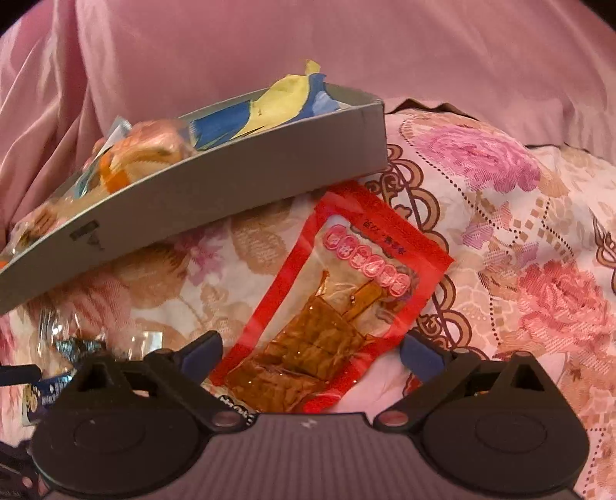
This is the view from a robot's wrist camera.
(1) Find the grey tray. Give the pixel, then the depth in centimeters.
Solution: (231, 200), 13 cm
(2) camera to the surface at (483, 385) distance pls
Use centimeters. A rough figure will do. Digits only.
Solution: 7
(3) need distance the surface at (178, 357) to the surface at (536, 150)
Use centimeters. A rough figure will do. Digits only.
Solution: 38
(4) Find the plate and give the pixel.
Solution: No plate in view
